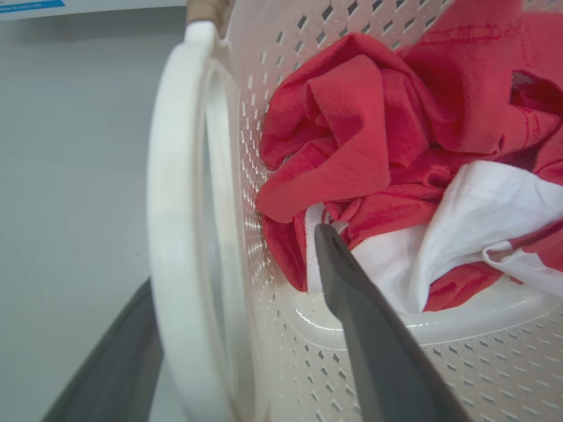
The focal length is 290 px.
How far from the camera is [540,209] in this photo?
0.14 meters

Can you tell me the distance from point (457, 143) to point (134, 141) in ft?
0.69

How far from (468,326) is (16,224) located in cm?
34.9

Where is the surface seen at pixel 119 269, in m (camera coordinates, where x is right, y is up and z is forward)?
(-0.126, -0.045, 0.211)

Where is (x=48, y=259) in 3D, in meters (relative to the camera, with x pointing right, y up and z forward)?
(-0.181, -0.037, 0.203)

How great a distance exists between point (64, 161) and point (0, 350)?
0.15 metres

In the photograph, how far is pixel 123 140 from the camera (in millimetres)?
216

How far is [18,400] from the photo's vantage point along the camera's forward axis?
0.18m

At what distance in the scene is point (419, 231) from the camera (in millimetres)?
136

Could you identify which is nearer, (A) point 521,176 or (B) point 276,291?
(A) point 521,176

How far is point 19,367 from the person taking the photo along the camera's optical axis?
0.19 m

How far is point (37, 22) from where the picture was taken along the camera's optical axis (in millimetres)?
207

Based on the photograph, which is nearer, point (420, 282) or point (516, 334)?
point (420, 282)

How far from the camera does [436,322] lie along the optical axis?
0.687 feet

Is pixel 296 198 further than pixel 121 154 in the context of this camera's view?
No

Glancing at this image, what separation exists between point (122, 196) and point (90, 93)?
8.5 cm

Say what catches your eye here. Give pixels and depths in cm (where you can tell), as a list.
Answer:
- blue strip [10, 6]
- basket [326, 383]: 16.7 cm

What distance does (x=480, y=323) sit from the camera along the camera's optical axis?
21.3cm
